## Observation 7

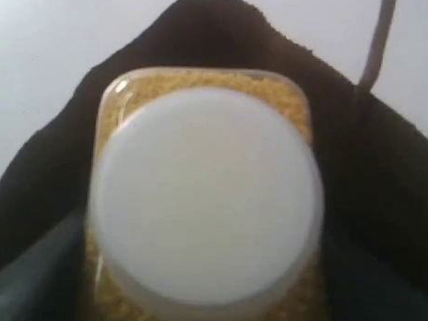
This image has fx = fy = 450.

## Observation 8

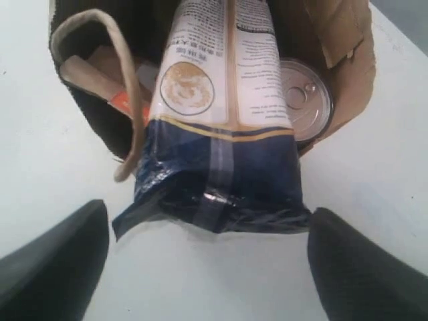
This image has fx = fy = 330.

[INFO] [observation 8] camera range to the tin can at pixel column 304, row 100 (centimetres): 20.5
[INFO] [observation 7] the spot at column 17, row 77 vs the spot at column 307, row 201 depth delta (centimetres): 40.0
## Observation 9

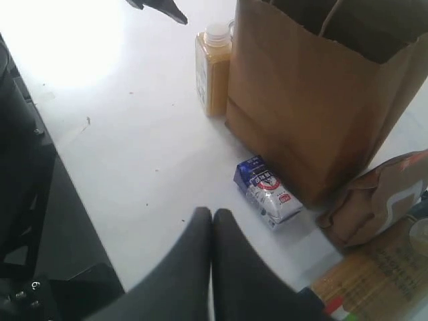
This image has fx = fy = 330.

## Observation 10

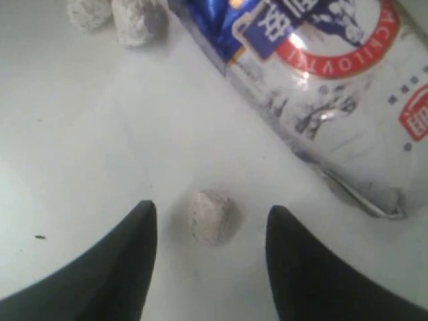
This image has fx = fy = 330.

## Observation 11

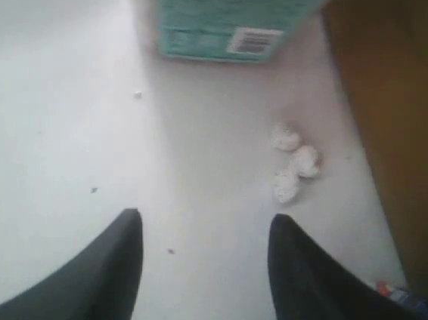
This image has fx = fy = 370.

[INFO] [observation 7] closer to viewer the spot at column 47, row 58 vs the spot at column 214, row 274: spot at column 214, row 274
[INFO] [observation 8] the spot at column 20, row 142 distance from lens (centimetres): 40.6
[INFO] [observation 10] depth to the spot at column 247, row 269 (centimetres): 13.4
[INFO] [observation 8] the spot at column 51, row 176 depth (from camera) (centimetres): 40.0
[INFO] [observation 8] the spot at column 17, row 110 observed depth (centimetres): 41.7
